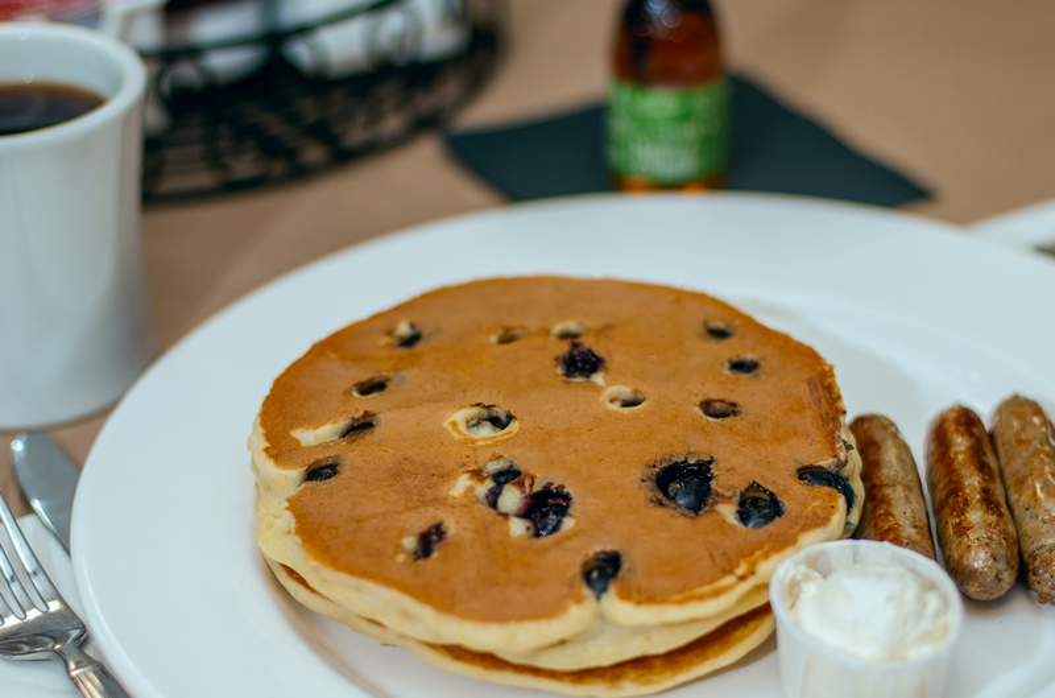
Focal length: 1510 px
Of the pair the blueberry pancake seen at (551,478) and the green bottle label, the one farther out is the green bottle label.
The real-world width of the green bottle label is close to 4.4 cm.
Between the sausage link seen at (971,506) and the black napkin seen at (751,155), the object deeper in the scene is the black napkin.
